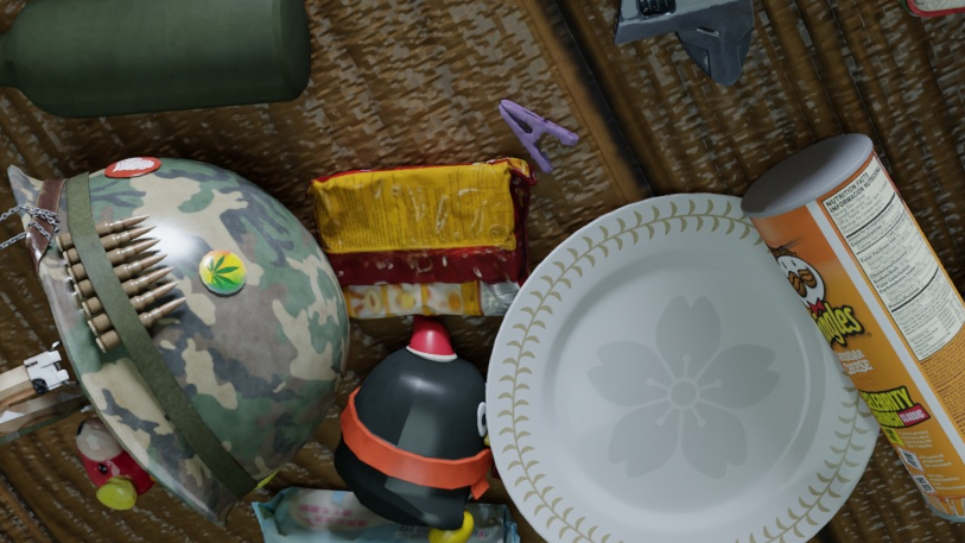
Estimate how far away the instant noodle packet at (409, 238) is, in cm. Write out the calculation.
Edge pixels: (318, 238), (526, 238)
Physical span: about 12.3 cm
Apparent span = 526 - 318 = 208 px
Focal length: about 1090 px
Depth = focal length * physical span / apparent span = 1090 * 12.3 / 208 = 64.5 cm
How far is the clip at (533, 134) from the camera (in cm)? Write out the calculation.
Edge pixels: (500, 101), (577, 142)
Physical span: about 5.0 cm
Apparent span = sqrt((577 - 500)^2 + (142 - 101)^2) = 87 px
Depth = focal length * physical span / apparent span = 1090 * 5.0 / 87 = 62.6 cm
